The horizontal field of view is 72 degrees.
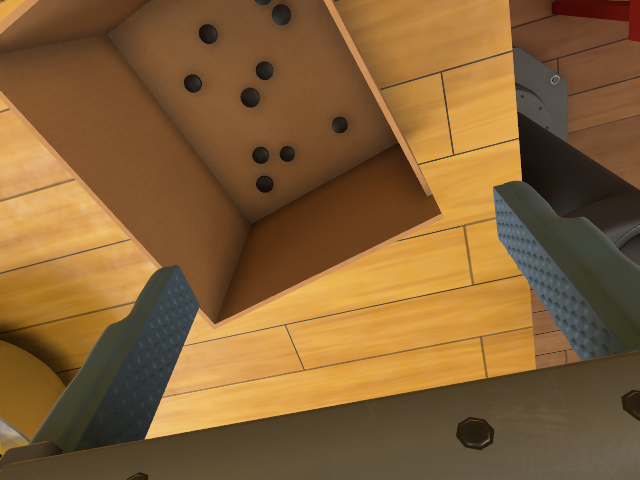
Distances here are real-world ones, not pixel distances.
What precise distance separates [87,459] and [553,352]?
6.935 feet

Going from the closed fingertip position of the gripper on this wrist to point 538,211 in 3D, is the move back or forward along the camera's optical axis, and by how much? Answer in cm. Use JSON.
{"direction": "back", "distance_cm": 3.4}

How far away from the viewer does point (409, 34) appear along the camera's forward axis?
60.9 cm

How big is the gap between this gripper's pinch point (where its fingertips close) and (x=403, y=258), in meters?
0.652

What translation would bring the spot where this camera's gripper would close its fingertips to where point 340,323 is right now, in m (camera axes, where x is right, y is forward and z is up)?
(0.036, 0.713, -0.162)

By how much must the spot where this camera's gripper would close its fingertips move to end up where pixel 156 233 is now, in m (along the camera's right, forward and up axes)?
(-0.195, 0.353, 0.011)

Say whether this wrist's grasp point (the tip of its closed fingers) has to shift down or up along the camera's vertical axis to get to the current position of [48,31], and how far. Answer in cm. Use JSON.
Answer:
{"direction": "up", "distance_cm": 21.7}

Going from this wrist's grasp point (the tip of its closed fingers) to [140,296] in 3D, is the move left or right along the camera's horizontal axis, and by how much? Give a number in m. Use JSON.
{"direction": "left", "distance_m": 0.064}

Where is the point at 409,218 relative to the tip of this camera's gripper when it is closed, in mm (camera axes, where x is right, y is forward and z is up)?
(92, 319, 27)

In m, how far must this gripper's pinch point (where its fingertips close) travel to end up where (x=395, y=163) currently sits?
0.487

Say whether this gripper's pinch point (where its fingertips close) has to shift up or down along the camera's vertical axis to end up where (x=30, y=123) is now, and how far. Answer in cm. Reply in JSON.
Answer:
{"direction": "up", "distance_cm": 11.4}

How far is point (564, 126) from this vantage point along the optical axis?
1349 mm

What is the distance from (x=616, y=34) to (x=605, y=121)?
0.834 ft

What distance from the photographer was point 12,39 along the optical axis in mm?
404

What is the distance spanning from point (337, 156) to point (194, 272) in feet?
0.966

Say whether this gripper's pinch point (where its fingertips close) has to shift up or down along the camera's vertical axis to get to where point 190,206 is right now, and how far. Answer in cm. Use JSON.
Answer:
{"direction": "up", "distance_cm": 5.0}

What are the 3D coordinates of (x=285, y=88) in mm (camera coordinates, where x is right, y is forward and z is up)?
(-51, 644, 223)

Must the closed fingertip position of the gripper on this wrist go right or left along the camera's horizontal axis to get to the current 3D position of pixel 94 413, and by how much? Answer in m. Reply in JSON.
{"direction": "left", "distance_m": 0.058}

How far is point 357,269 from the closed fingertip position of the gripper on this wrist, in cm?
65.4

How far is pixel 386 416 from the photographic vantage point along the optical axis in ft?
0.209
